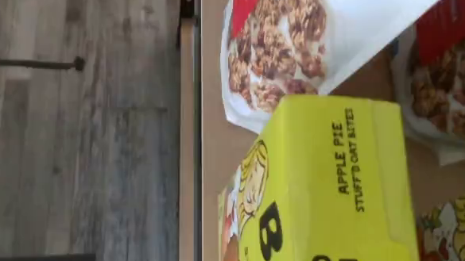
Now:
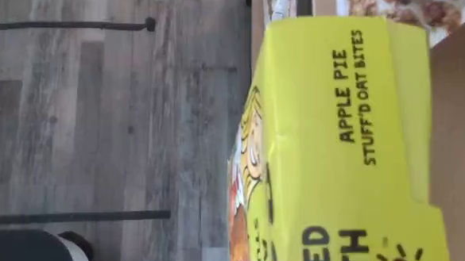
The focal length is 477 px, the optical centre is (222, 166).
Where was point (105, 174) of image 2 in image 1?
[26, 217]
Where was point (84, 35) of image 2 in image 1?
[9, 73]
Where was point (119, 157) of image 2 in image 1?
[42, 199]
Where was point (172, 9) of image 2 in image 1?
[101, 49]
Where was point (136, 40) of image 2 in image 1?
[63, 79]
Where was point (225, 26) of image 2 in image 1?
[155, 68]
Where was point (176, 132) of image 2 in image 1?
[104, 172]
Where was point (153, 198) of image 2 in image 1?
[78, 241]
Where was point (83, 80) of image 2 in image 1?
[6, 119]
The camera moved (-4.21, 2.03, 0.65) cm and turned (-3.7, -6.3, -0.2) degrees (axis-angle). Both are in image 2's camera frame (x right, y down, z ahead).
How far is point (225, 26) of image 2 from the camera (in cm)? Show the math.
In image 1: (155, 68)
Lens distortion: small
With the camera's turn undone = (155, 68) rotated by (3.7, 6.3, 0.2) degrees = (208, 36)
Parallax in x = 208 - 225 = -17 px
Pixels from centre = 208 - 222 = -14 px
Depth = (focal length · move right - pixels from centre · move ahead) / parallax = (477 · (-4.21) - (-14) · 0.65) / (-17) = (-2008.17 - (-9.1)) / (-17) = -1999.07 / (-17) = 117.6 cm
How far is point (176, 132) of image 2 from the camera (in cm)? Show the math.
In image 1: (104, 172)
Lens distortion: small
With the camera's turn undone = (104, 172) rotated by (3.7, 6.3, 0.2) degrees = (158, 141)
Parallax in x = 158 - 176 = -18 px
Pixels from centre = 158 - 222 = -64 px
Depth = (focal length · move right - pixels from centre · move ahead) / parallax = (477 · (-4.21) - (-64) · 0.65) / (-18) = (-2008.17 - (-41.6)) / (-18) = -1966.57 / (-18) = 109.3 cm
